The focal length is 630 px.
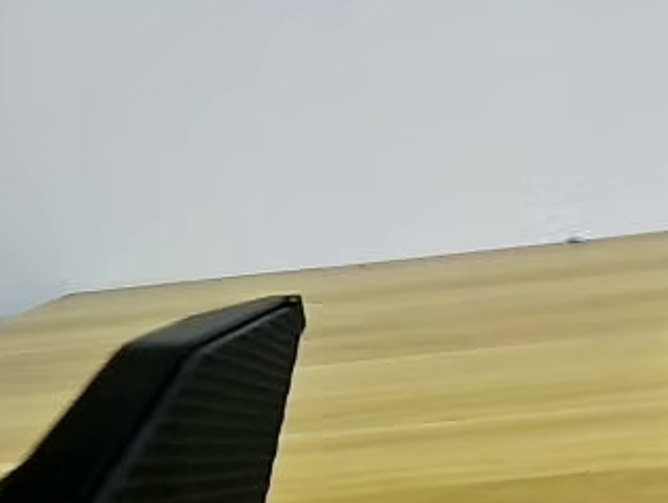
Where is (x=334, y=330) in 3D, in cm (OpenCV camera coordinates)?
(0.1, 7.0, 57.2)

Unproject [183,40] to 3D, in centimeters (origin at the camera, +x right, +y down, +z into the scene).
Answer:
(-16.4, -23.6, 76.2)

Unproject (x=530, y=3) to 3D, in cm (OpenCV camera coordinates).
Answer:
(21.5, -27.5, 67.2)

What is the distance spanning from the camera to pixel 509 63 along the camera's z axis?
0.69 metres

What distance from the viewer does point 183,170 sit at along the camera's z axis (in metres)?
0.80

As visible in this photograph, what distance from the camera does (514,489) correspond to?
30.0cm

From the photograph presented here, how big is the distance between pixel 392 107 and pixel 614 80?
0.842 feet

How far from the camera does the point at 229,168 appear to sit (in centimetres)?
79.3

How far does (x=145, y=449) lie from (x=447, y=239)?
28.07 inches

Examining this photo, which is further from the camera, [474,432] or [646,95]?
[646,95]

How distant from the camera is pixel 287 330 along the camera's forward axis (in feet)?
0.33

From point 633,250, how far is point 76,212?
0.67 meters

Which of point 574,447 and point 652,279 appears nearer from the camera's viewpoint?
point 574,447

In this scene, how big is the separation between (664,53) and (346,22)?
359mm

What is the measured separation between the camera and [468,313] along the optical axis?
555mm

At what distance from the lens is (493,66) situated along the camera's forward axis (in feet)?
2.29

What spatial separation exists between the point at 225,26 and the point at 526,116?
1.160 feet

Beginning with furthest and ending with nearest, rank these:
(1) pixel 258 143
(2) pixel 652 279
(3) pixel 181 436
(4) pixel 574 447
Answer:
(1) pixel 258 143 > (2) pixel 652 279 > (4) pixel 574 447 > (3) pixel 181 436

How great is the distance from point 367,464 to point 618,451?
5.31 inches

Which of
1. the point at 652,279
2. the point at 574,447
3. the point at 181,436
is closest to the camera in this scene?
the point at 181,436

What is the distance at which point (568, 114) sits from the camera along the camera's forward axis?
2.273 ft

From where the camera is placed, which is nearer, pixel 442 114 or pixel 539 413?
pixel 539 413

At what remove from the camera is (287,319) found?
101 mm
